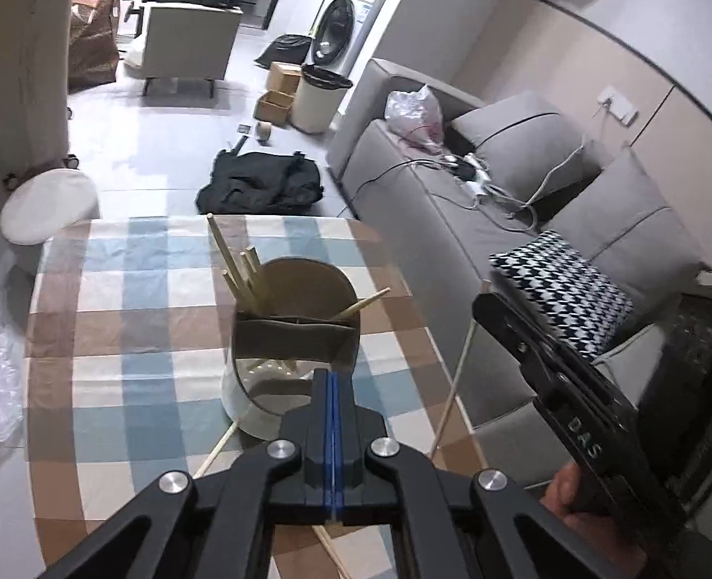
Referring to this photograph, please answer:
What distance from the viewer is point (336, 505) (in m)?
0.066

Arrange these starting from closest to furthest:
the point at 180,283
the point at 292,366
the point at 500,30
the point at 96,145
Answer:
the point at 292,366
the point at 180,283
the point at 96,145
the point at 500,30

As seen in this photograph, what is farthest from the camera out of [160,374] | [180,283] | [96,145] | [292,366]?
[96,145]

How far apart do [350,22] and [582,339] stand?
179.0 centimetres

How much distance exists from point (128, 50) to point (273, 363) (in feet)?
6.989

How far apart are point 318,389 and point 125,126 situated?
4.986ft

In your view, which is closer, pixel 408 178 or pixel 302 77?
pixel 408 178

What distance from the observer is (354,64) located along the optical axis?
4.929 feet

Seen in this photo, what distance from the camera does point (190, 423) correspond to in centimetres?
32.3

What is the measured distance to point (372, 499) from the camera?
2.67 inches

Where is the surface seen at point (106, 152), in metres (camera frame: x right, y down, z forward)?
(-0.913, -0.522, 0.952)

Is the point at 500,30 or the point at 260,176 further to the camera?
the point at 500,30

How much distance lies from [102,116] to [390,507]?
1688mm

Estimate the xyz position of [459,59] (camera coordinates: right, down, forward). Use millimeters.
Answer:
(590, -1253, 1509)

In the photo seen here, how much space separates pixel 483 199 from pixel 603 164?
0.532 metres

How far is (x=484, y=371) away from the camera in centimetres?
72.0

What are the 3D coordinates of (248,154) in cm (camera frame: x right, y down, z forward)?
(-38.1, -49.0, 112.9)

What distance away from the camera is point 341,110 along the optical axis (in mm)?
1583

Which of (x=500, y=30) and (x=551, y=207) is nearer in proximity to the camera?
(x=551, y=207)

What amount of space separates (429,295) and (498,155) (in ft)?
1.778

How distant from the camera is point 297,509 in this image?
0.214ft

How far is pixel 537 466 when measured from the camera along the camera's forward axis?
0.576 metres

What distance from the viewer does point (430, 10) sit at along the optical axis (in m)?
1.215
